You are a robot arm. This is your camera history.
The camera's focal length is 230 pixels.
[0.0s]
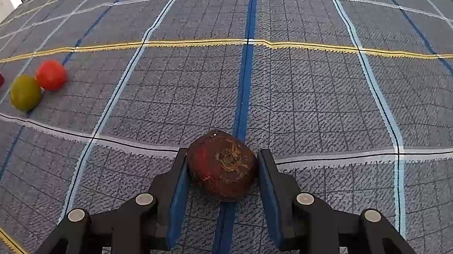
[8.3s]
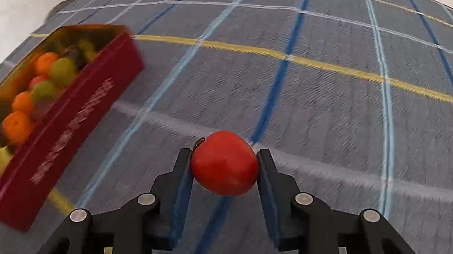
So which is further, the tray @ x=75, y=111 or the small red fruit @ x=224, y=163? The tray
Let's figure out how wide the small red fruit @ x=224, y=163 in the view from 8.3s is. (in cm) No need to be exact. Roughly 3 centimeters
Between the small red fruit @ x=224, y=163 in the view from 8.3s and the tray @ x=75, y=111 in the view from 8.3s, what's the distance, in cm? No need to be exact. Roughly 15 centimeters
